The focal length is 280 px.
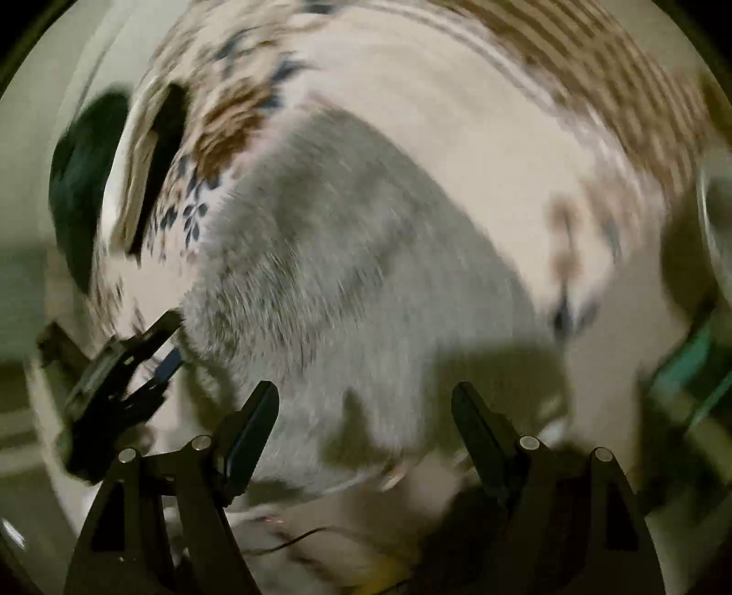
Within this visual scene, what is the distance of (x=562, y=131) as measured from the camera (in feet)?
0.470

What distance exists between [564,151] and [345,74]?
0.205 metres

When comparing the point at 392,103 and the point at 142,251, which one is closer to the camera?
the point at 392,103

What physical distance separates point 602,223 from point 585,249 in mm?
25

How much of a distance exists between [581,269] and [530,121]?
11.7 cm

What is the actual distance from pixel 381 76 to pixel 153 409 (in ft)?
1.152

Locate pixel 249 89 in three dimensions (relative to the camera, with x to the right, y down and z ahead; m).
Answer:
(-0.146, -0.281, 0.255)

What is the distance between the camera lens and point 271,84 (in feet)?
0.782

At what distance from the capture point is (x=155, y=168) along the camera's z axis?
34.0 centimetres

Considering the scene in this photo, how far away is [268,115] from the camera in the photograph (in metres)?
0.244

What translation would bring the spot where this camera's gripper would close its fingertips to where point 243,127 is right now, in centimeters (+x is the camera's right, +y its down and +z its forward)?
(-14.5, -25.5, 13.4)

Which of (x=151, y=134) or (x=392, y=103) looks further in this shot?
(x=151, y=134)

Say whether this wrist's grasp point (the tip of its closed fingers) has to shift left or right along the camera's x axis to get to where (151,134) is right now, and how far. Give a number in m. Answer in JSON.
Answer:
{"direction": "left", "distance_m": 0.343}

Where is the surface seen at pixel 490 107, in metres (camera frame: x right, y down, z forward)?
(0.096, -0.157, 0.162)

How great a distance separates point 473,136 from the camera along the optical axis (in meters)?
0.172

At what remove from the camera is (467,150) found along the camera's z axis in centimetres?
17.6

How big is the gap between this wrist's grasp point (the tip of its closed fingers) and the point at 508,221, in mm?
146

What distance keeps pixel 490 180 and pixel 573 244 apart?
7.4 cm

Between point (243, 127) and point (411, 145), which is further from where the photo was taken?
point (243, 127)

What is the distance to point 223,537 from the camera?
0.039m

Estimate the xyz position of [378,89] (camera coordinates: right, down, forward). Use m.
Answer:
(0.012, -0.192, 0.192)

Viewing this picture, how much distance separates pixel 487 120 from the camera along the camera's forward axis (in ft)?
0.544

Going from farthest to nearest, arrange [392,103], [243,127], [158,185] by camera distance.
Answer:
1. [158,185]
2. [243,127]
3. [392,103]

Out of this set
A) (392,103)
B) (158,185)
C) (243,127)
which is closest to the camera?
(392,103)

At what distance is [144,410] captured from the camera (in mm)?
180

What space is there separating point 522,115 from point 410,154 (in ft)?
0.320
